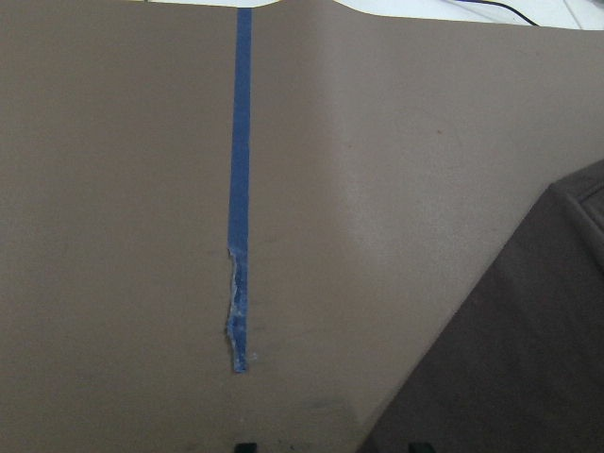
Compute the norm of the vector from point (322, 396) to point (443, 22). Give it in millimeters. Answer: 290 mm.
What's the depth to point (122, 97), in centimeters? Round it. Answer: 26 cm.
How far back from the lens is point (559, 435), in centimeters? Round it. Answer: 18 cm.
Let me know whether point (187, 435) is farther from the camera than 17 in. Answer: No.
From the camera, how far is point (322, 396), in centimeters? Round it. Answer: 18 cm.
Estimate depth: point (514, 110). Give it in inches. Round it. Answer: 11 in.
